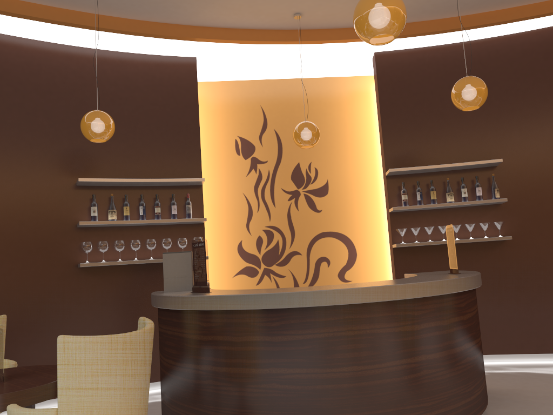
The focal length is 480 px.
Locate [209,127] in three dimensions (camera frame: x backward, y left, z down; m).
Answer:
(-6.46, 0.91, -1.07)

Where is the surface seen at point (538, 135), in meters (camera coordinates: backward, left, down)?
(-5.50, -3.01, -0.82)

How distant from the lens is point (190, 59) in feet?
18.8

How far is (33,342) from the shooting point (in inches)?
185

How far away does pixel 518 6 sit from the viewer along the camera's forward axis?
17.9 ft

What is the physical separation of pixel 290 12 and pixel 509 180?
10.3ft

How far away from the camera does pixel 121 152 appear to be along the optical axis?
17.5ft

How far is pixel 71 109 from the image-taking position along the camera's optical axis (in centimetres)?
517

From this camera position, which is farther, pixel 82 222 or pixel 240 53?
pixel 240 53

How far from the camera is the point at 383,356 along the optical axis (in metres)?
3.07

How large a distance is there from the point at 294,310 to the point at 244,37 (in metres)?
3.63

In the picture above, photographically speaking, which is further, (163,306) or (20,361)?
(20,361)

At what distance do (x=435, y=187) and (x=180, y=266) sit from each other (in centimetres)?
323

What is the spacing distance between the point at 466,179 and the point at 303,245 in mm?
2179

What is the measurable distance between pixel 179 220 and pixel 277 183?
5.55 feet

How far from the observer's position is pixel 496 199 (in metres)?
5.33

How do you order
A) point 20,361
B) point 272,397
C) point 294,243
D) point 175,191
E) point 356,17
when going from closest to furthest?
point 356,17 < point 272,397 < point 20,361 < point 175,191 < point 294,243

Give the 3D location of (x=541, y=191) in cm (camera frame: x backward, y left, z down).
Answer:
(-544, -301, -18)

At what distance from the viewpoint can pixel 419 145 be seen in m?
5.77

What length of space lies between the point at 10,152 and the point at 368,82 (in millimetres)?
4537

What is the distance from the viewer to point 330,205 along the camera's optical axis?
6.45 m

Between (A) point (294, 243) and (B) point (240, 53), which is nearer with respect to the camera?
(B) point (240, 53)

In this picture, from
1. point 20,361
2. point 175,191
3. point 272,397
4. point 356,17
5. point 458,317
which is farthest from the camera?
point 175,191
